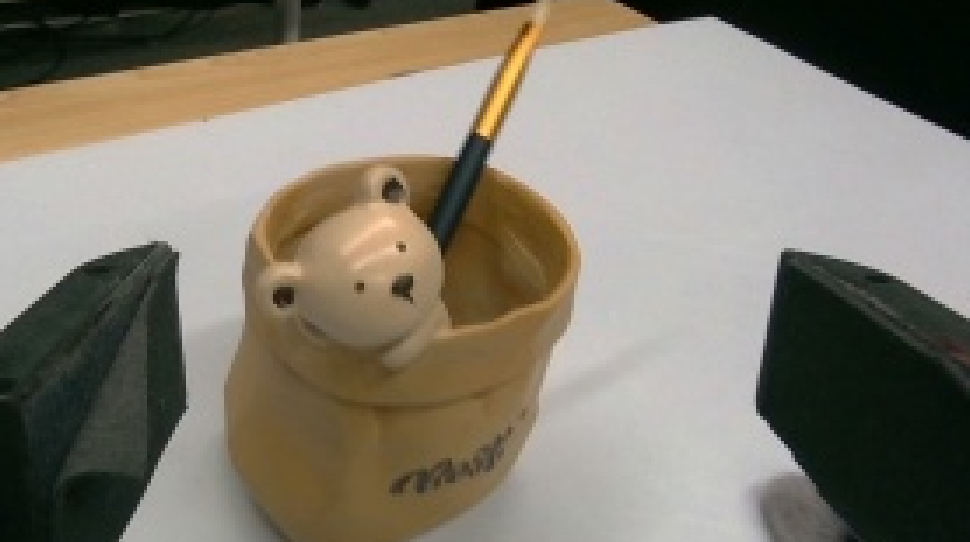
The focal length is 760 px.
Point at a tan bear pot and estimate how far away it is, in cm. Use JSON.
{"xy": [376, 445], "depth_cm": 16.6}
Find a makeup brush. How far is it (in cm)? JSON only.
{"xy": [470, 162], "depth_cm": 19.5}
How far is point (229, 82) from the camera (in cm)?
42.7
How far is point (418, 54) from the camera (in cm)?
48.7
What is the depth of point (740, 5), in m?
1.196
